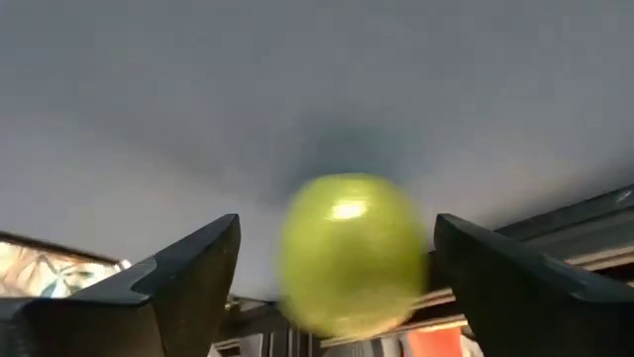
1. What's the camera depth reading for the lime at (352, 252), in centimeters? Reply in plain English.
It's roughly 9.7 cm from the lens.
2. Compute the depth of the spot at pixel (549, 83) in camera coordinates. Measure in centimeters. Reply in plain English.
Roughly 8.5 cm.
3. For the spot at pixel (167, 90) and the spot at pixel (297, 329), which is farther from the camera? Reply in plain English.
Looks like the spot at pixel (297, 329).
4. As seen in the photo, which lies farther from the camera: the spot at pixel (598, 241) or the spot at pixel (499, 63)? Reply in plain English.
The farther one is the spot at pixel (598, 241).
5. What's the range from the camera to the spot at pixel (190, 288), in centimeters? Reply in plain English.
I'd say 7.2 cm.
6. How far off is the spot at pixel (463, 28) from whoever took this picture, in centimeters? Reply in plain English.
7.2 cm, roughly.
